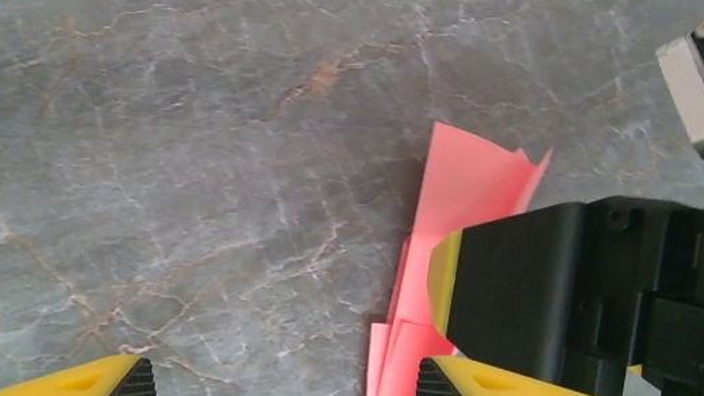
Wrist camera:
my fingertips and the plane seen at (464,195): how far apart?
202 mm
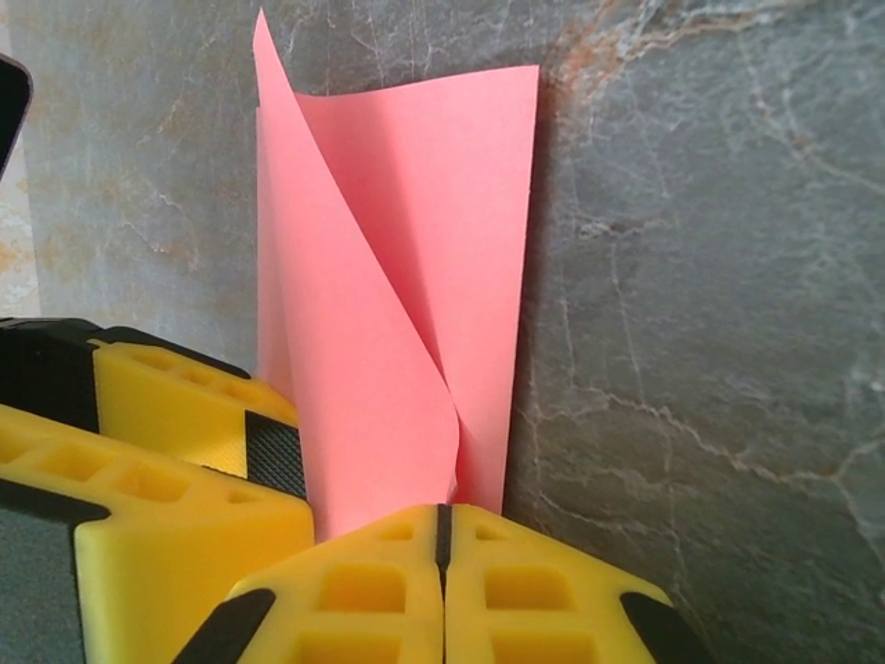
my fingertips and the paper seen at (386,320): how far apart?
39 mm
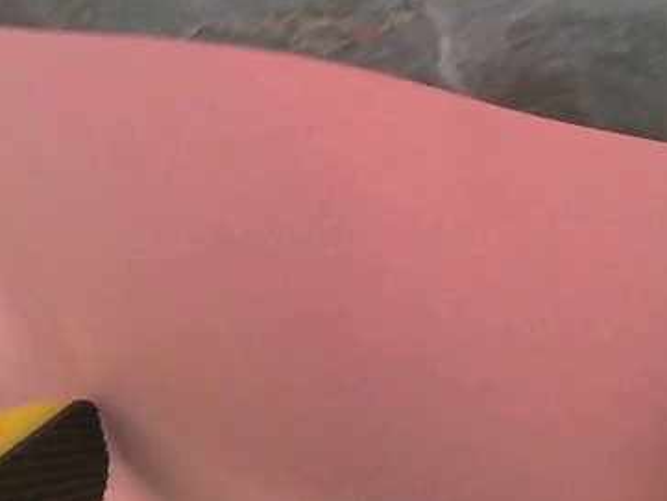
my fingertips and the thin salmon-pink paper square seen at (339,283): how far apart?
23 mm
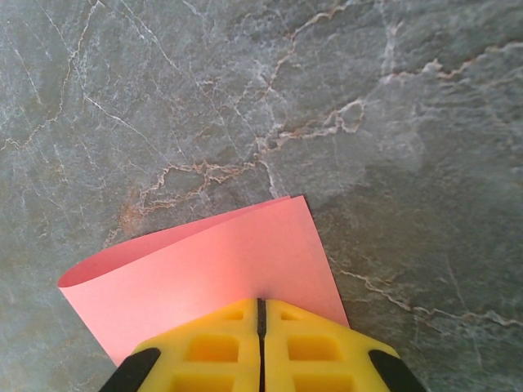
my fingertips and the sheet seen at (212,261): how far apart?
23 mm
